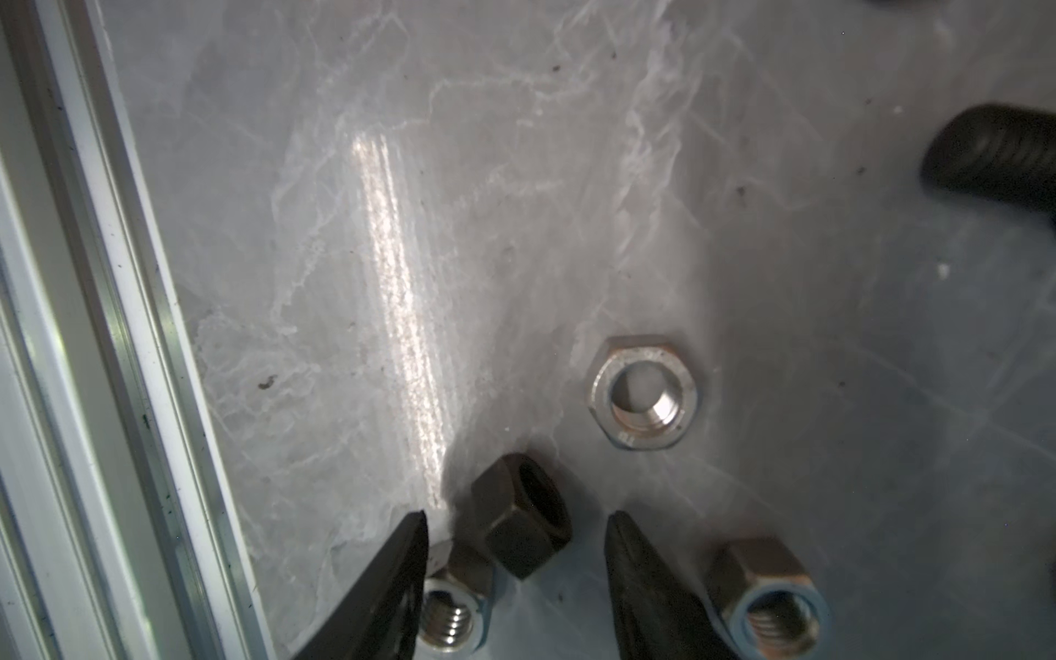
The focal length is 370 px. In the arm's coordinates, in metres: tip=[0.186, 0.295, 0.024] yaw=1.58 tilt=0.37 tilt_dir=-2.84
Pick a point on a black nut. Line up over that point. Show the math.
Black nut: pixel (522, 514)
Going straight down, the gripper lands at: (511, 531)
Offset right in the picture: about 0.004 m
Offset up in the picture: about 0.012 m
Picture right, in the arm's axes = (cos(yaw), sin(yaw)) = (cos(1.58), sin(1.58)) = (-0.009, 1.000)
Picture up, in the arm's axes = (-sin(yaw), cos(yaw)) = (-1.000, -0.009)
Move = offset right * picture right + offset up * picture up = 0.004 * (-0.009, 1.000) + 0.012 * (-1.000, -0.009) = (-0.012, 0.004) m
New position = tip + move = (0.186, 0.295) + (-0.012, 0.004) = (0.174, 0.299) m
Length of the move = sqrt((-0.012)^2 + 0.004^2) = 0.013 m
Already lined up (within 0.02 m)? 0.013 < 0.02, so yes
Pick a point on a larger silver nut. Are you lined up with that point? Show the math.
Larger silver nut: pixel (460, 573)
Going straight down, the gripper lands at: (511, 531)
Offset right in the picture: about -0.014 m
Offset up in the picture: about -0.014 m
Picture right, in the arm's axes = (cos(yaw), sin(yaw)) = (cos(1.58), sin(1.58)) = (-0.009, 1.000)
Picture up, in the arm's axes = (-sin(yaw), cos(yaw)) = (-1.000, -0.009)
Move = offset right * picture right + offset up * picture up = -0.014 * (-0.009, 1.000) + (-0.014) * (-1.000, -0.009) = (0.014, -0.014) m
New position = tip + move = (0.186, 0.295) + (0.014, -0.014) = (0.200, 0.281) m
Length of the move = sqrt(0.014^2 + (-0.014)^2) = 0.01980 m
Lined up (within 0.02 m)? 0.01980 < 0.02, so yes
